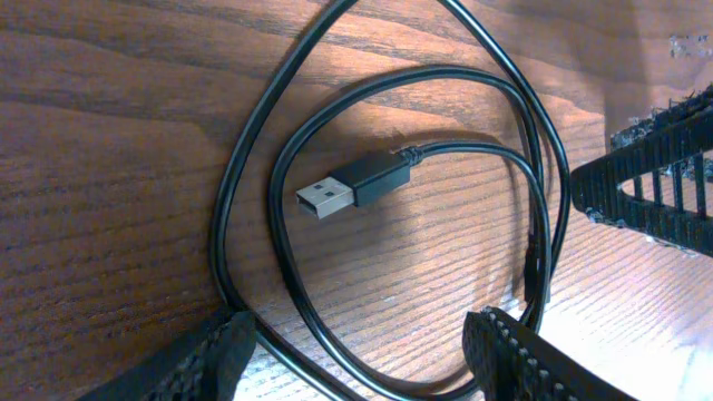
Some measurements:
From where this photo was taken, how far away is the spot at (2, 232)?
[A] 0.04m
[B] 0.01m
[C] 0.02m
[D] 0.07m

[D] 0.07m

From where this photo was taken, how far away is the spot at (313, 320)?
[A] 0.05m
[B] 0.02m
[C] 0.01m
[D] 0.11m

[D] 0.11m

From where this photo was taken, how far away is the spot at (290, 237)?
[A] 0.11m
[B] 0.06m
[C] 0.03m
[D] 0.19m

[A] 0.11m

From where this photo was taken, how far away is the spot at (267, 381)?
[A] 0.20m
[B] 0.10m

[B] 0.10m

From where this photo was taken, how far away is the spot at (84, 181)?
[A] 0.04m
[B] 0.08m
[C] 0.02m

[B] 0.08m

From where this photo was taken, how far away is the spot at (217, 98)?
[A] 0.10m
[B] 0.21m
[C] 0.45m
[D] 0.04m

[A] 0.10m

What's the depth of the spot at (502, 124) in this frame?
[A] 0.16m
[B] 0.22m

[A] 0.16m

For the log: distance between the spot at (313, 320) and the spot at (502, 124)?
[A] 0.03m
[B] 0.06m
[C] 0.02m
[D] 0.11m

[D] 0.11m

